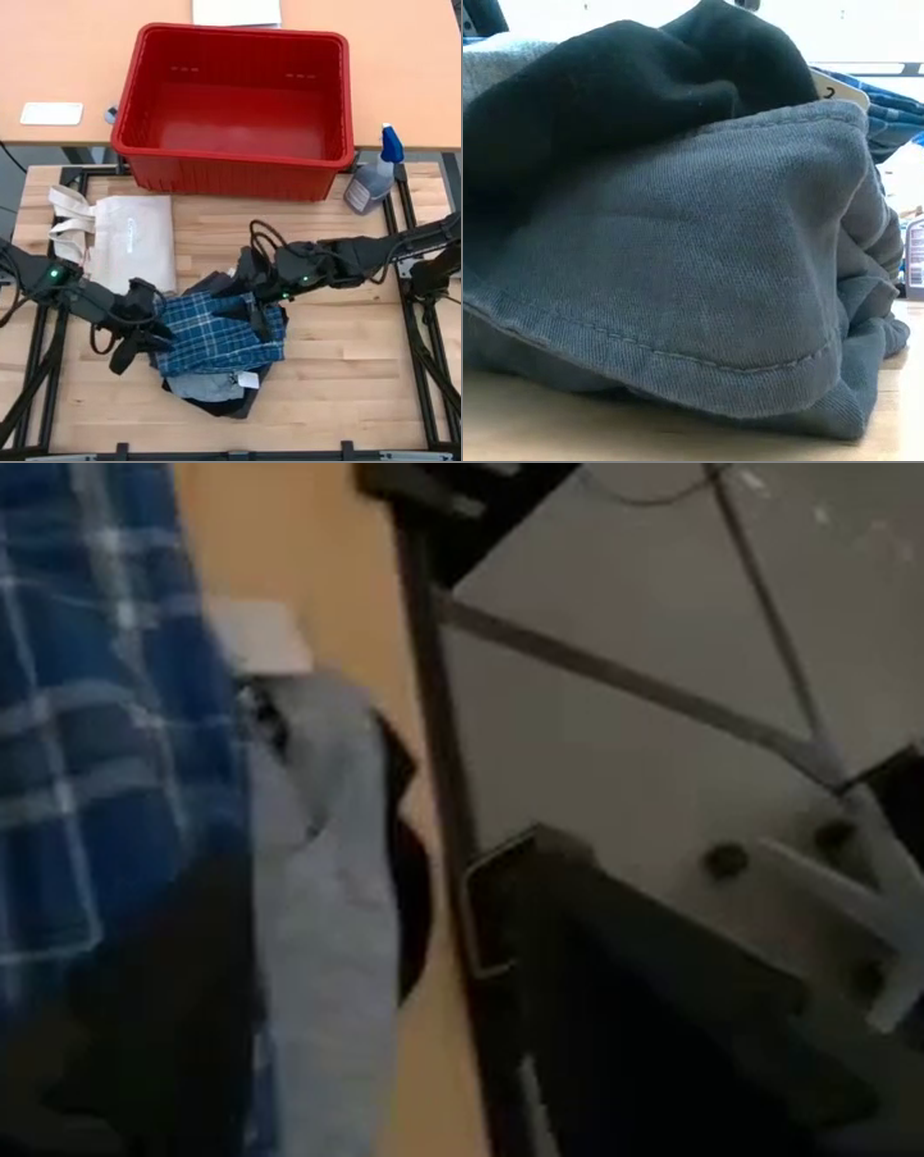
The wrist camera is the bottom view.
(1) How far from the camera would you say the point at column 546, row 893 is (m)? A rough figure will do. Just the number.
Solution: 0.1
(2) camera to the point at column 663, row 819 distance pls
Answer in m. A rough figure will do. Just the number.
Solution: 2.1
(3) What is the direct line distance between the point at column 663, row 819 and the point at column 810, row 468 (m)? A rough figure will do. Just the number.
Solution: 1.9
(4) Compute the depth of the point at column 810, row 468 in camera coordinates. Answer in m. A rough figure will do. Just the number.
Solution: 3.5
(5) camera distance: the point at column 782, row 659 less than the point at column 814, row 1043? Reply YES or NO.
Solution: NO.
